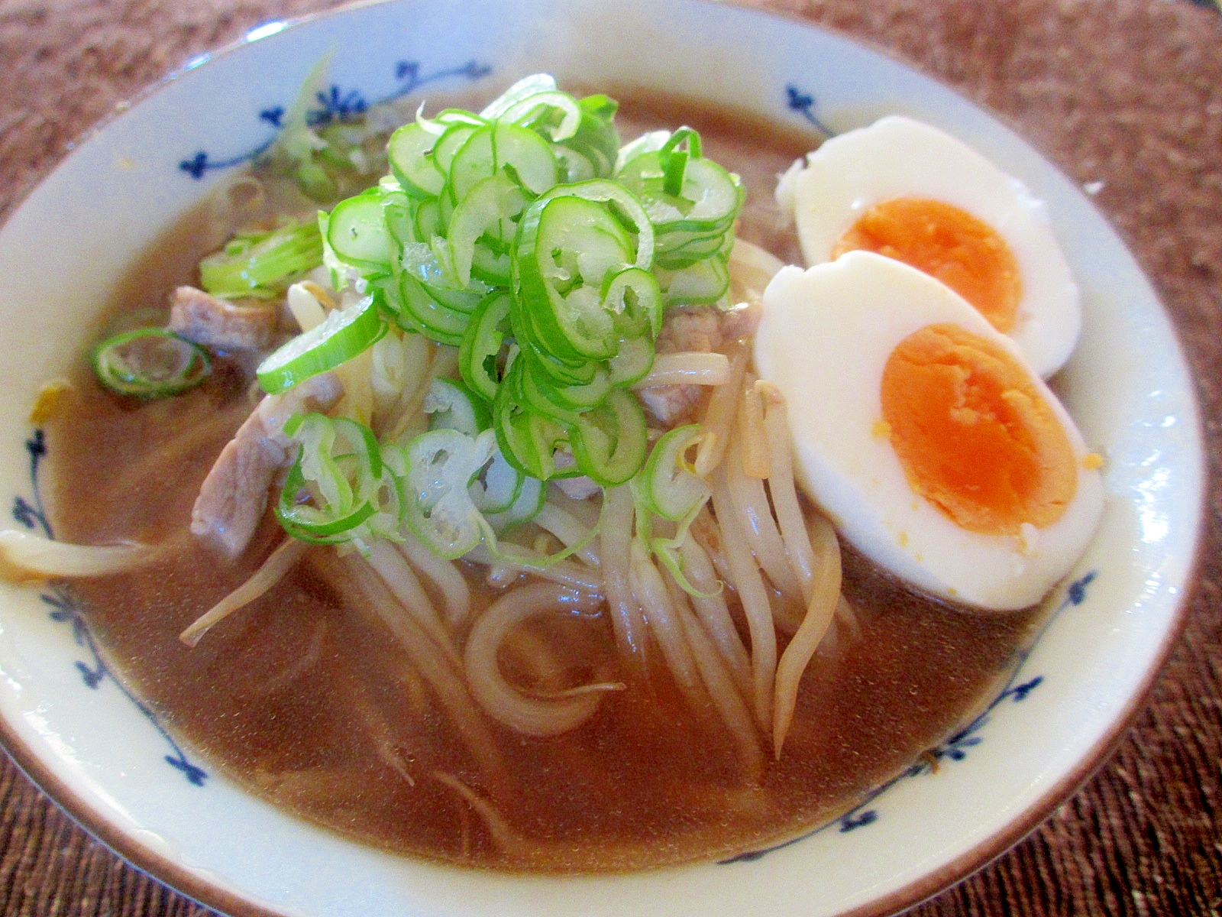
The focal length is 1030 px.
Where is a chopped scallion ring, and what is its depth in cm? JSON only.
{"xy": [323, 346], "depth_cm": 13.7}
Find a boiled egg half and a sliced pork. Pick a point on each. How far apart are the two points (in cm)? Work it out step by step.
Boiled egg half: at (926, 432), depth ≈ 14.4 cm
Sliced pork: at (254, 464), depth ≈ 14.9 cm
Gap in the image plane ≈ 9.6 cm
Depth gap = 14.9 - 14.4 = 0.5 cm
Total distance = sqrt(gap in the image plane^2 + depth gap^2) = sqrt(9.6^2 + 0.5^2) = 9.6 cm
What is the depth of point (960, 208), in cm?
17.4
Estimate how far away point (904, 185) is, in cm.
17.7
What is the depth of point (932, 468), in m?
0.144
